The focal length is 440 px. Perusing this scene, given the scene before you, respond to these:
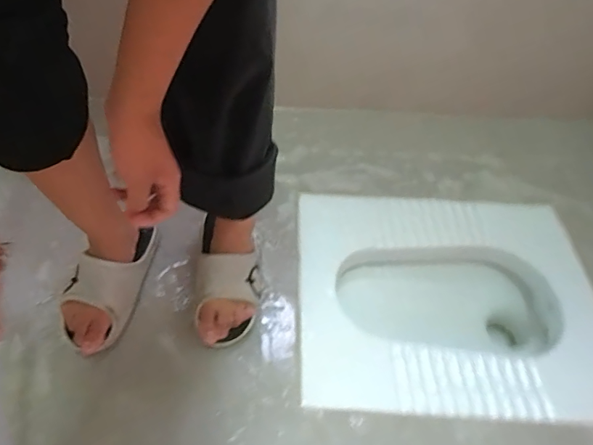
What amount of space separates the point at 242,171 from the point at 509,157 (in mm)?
769

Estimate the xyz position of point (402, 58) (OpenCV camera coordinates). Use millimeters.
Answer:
(278, -438, 1206)

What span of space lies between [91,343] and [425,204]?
74.9cm

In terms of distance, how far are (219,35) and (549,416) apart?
0.779 metres

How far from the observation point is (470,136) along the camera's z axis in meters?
1.152

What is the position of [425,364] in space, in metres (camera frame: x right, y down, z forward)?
(0.226, 0.252, 0.815)

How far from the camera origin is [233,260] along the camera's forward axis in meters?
0.778

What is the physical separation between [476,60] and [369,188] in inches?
16.18

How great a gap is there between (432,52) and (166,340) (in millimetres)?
949

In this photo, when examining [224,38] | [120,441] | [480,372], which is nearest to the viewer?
[224,38]

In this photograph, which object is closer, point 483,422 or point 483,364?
point 483,422

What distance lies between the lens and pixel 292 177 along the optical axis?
1.040 meters

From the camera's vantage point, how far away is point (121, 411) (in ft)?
2.367

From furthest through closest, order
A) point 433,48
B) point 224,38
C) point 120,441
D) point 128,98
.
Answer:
point 433,48 > point 120,441 > point 224,38 > point 128,98

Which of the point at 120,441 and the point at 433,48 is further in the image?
the point at 433,48

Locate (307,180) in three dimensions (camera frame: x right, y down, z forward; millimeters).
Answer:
(23, -99, 1037)

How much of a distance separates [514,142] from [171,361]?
92.1cm

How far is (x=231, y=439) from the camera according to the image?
0.686 meters

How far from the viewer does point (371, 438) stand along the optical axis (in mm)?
706

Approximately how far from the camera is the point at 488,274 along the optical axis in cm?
109.0

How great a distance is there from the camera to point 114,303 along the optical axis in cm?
72.2

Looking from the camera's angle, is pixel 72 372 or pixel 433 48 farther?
pixel 433 48

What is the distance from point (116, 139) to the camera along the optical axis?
39.8 cm
